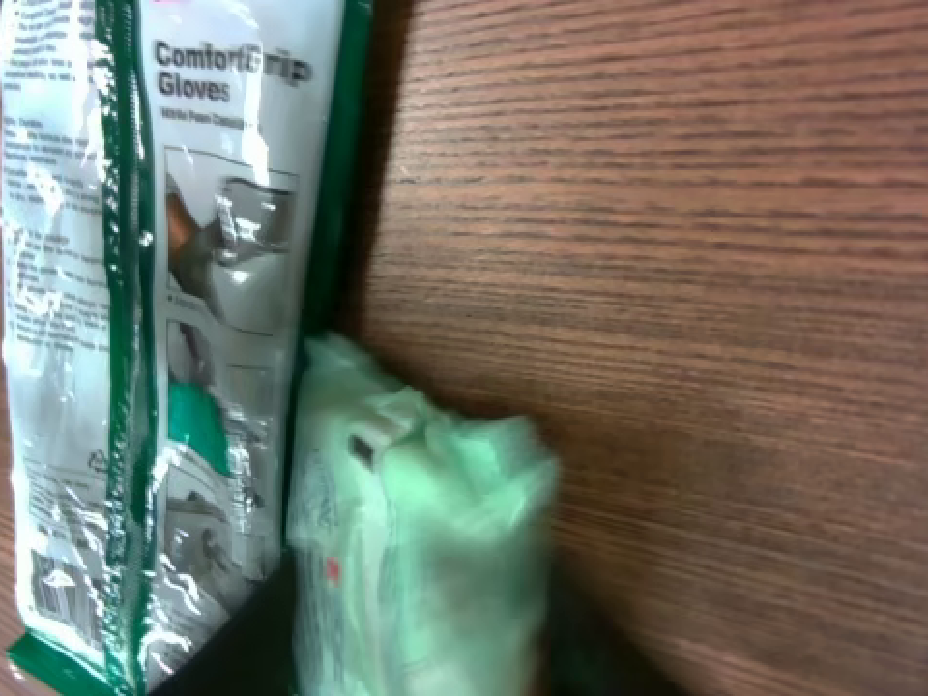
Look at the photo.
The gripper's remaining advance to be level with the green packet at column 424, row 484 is 2.9 centimeters.
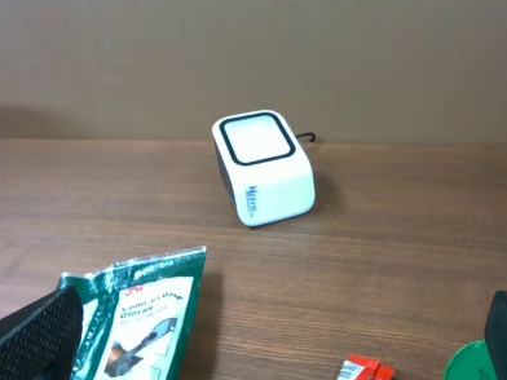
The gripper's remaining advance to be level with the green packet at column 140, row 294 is 18.7 centimeters.
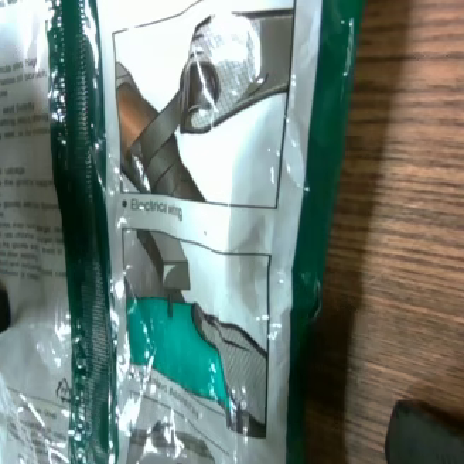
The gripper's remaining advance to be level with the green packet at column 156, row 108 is 3.0 centimeters.
